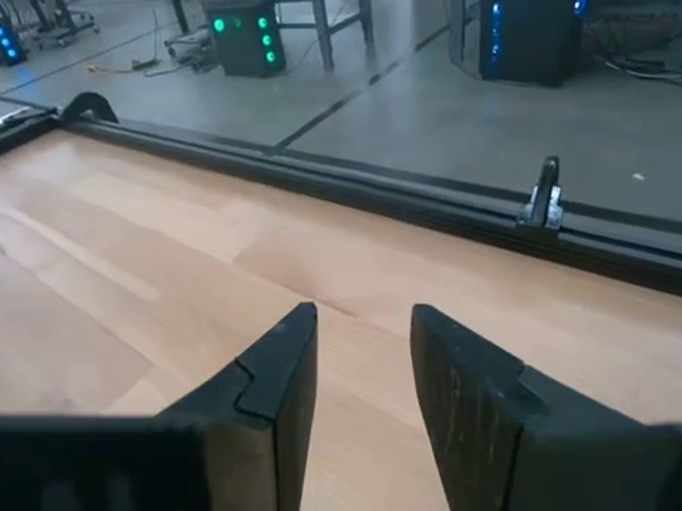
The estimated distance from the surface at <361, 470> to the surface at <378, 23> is 444.4 cm.
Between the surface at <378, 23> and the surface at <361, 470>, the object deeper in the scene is the surface at <378, 23>.
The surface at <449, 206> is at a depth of 34.5 cm.
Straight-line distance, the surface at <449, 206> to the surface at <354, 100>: 263.2 cm.
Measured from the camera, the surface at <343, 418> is 23.9 cm away.
